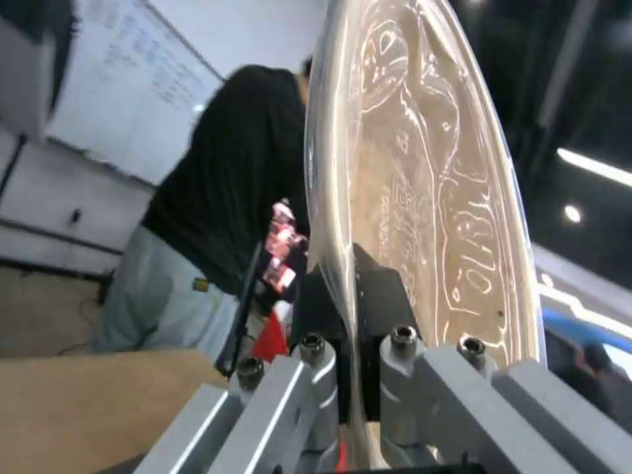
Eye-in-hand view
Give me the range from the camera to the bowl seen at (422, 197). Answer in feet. 0.6 feet
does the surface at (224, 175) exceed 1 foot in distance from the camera yep
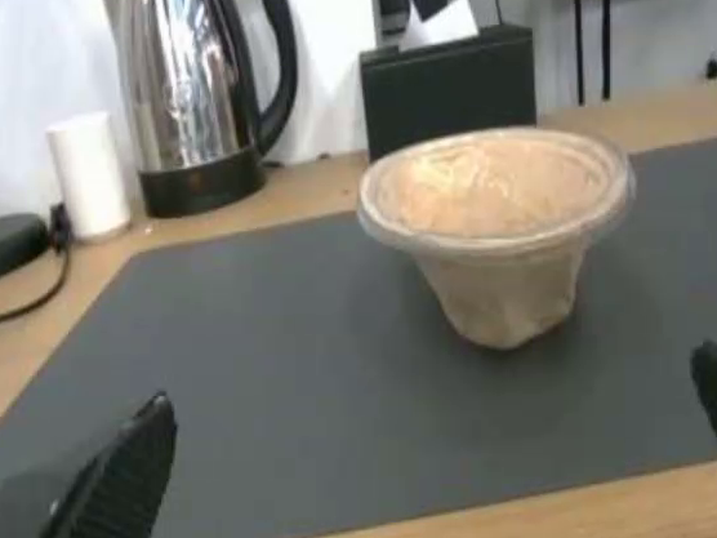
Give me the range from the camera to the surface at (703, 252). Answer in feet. 1.3 feet
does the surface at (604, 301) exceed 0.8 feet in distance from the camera yep
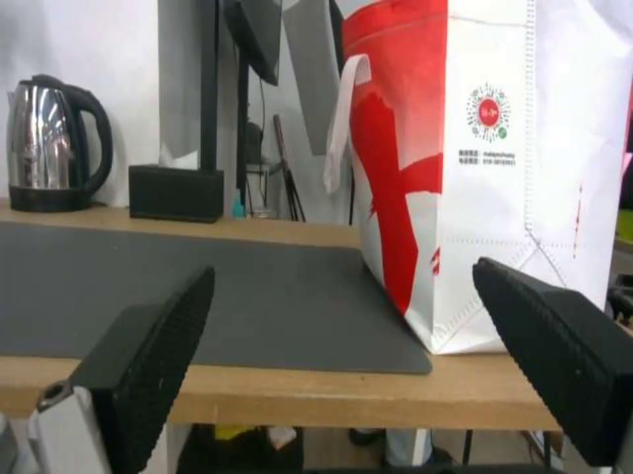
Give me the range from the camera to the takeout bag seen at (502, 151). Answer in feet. 1.0 feet
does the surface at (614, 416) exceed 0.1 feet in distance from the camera yep
